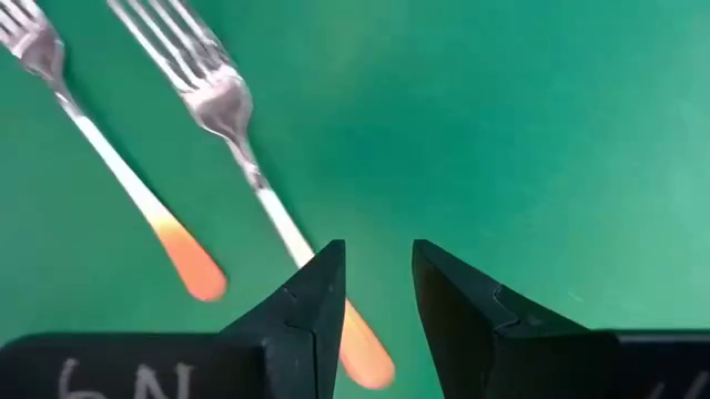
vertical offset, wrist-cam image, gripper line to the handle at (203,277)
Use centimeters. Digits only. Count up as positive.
-3.9
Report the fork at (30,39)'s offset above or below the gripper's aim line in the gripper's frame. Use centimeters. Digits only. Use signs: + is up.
+6.5
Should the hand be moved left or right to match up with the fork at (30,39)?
left
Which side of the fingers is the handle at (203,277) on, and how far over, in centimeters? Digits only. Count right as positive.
-8.1
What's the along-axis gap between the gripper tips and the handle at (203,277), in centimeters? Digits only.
5.0
